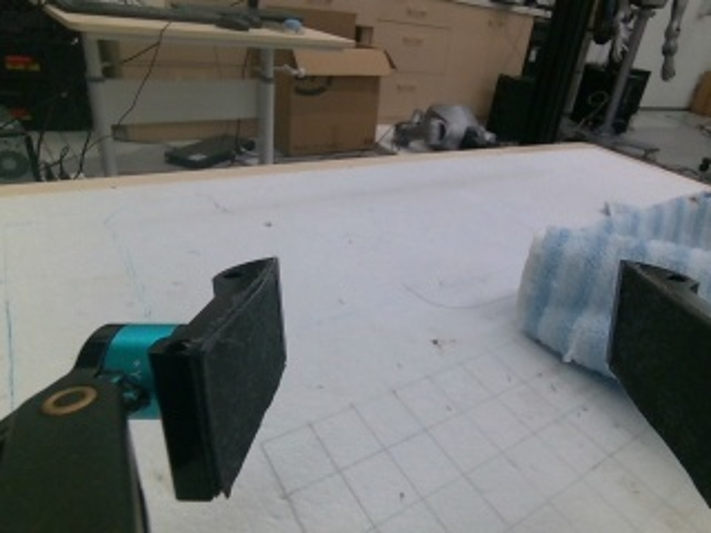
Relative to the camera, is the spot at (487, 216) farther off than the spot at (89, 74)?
no
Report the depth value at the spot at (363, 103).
around 2.49m
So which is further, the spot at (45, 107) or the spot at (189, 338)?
the spot at (45, 107)
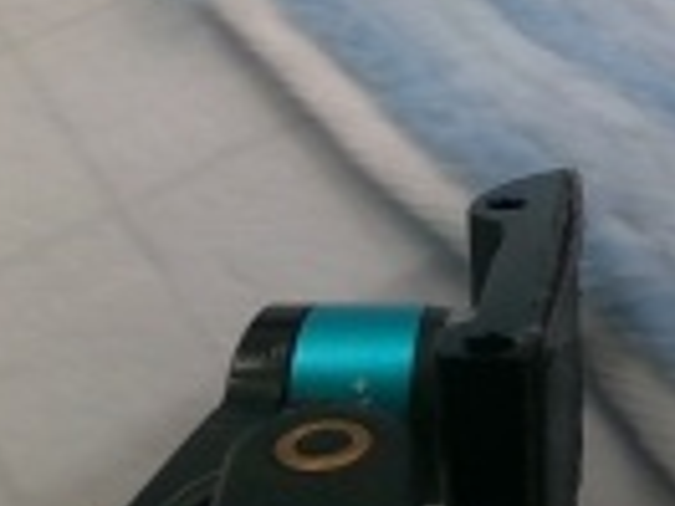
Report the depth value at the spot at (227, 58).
around 0.13m
